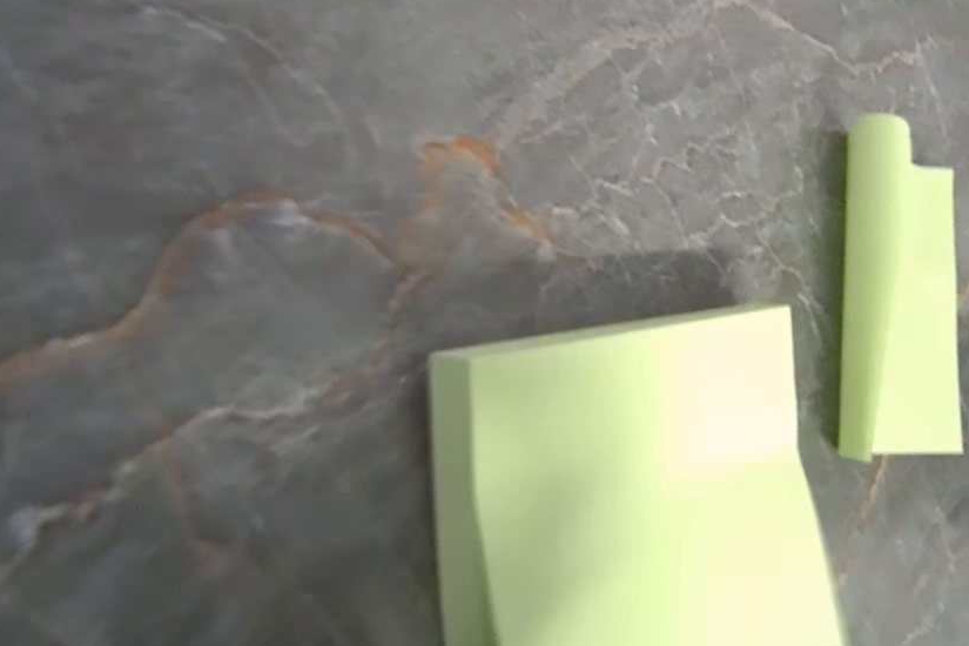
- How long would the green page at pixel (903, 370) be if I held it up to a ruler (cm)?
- About 7.2 cm.
